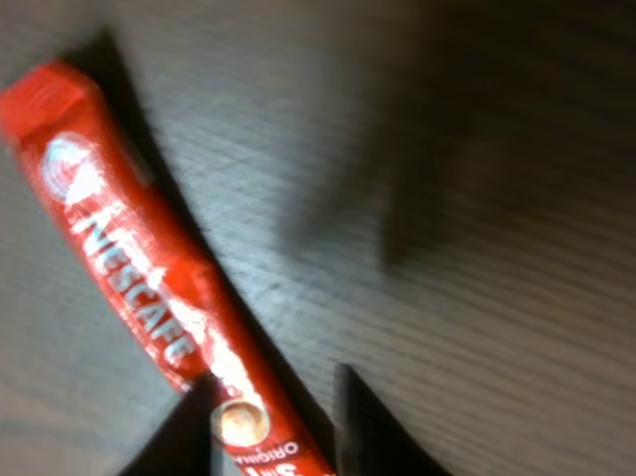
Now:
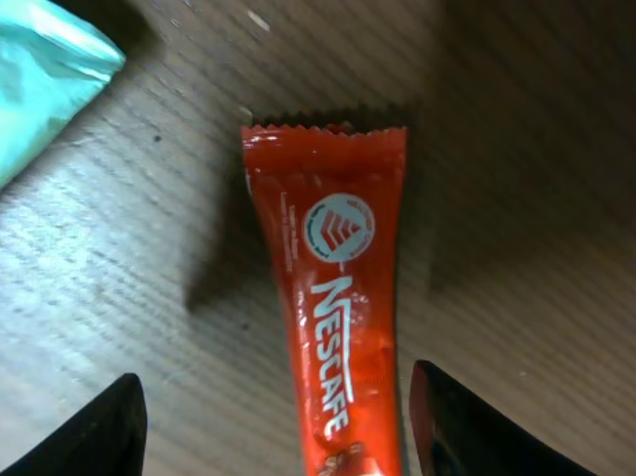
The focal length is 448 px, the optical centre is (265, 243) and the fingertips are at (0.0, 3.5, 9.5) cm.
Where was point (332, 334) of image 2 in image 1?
[121, 267]
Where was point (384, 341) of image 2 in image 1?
[201, 267]
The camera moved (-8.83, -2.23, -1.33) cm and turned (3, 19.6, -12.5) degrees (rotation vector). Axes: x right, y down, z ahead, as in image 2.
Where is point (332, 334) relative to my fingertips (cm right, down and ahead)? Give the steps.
Match in image 1: (121, 267)
Lens distortion: small
Without the rotation = (121, 267) rotated by (-3, -19.6, 12.5) degrees = (-82, 240)
Shift in x = -82 - 332 = -414 px
Pixels from centre = -82 - 265 = -347 px
Depth = (focal length · move right - pixels from centre · move ahead) / shift = (448 · (-8.83) - (-347) · (-1.33)) / (-414) = (-3955.84 - 461.51) / (-414) = -4417.35 / (-414) = 10.7 cm
Right of the camera = (x - centre x) · depth / focal length = (332 - 265) · 10.7 / 448 = 1.6 cm
Down from the camera = (y - centre y) · depth / focal length = (334 - 243) · 10.7 / 448 = 2.2 cm
From the fingertips = (right, down, depth) - fingertips = (1.6, 2.2, 10.7) - (0.0, 3.5, 9.5) = (1.6, -1.3, 1.2) cm
Between the fingers? no
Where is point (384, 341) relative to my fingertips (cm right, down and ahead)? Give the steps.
Match in image 1: (201, 267)
Lens distortion: small
Without the rotation = (201, 267) rotated by (-3, -19.6, 12.5) degrees = (23, 261)
Shift in x = 23 - 384 = -361 px
Pixels from centre = 23 - 265 = -242 px
Depth = (focal length · move right - pixels from centre · move ahead) / shift = (448 · (-8.83) - (-242) · (-1.33)) / (-361) = (-3955.84 - 321.86) / (-361) = -4277.7 / (-361) = 11.8 cm
Right of the camera = (x - centre x) · depth / focal length = (384 - 265) · 11.8 / 448 = 3.1 cm
Down from the camera = (y - centre y) · depth / focal length = (341 - 243) · 11.8 / 448 = 2.6 cm
From the fingertips = (right, down, depth) - fingertips = (3.1, 2.6, 11.8) - (0.0, 3.5, 9.5) = (3.1, -0.9, 2.3) cm
Between the fingers? no
